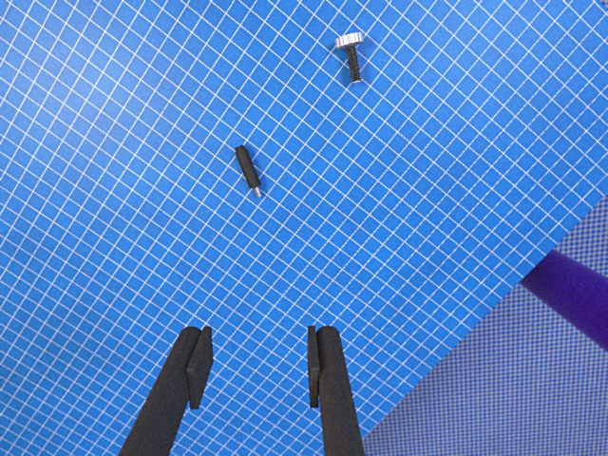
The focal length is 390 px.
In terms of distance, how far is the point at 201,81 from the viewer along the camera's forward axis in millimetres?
364

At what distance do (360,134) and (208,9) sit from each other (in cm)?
17.5

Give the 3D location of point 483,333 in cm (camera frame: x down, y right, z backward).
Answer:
(30.4, 51.4, -112.9)

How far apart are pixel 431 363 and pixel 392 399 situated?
0.207ft

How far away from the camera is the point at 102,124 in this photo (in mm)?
376

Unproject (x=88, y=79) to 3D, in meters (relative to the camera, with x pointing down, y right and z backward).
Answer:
(-0.138, -0.200, -0.365)

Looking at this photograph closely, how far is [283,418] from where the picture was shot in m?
0.464

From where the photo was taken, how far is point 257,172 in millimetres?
386

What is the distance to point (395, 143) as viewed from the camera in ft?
1.238

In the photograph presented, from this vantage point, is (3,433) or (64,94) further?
(3,433)

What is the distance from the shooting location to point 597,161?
380 mm

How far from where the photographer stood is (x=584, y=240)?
105.1 centimetres

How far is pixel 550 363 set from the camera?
3.782ft

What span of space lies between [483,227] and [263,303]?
241 mm

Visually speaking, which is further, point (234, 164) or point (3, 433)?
point (3, 433)

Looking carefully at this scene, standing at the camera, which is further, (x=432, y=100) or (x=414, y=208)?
(x=414, y=208)

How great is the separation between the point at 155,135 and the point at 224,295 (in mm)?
177
